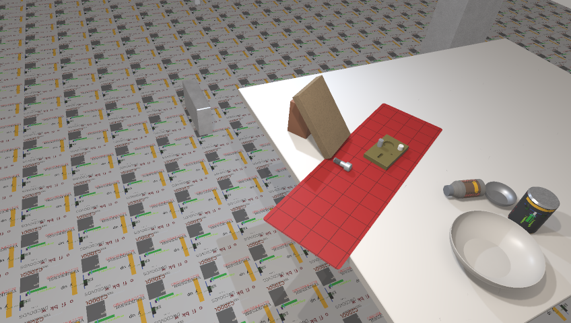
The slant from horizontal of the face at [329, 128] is 51 deg.
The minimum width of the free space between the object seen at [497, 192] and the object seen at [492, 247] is 76 mm.
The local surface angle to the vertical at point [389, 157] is 89 deg.
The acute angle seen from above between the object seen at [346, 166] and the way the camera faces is 58 deg.
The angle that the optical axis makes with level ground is 44 deg.
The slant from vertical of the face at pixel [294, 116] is 0 deg.
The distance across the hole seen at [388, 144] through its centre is 34 mm.
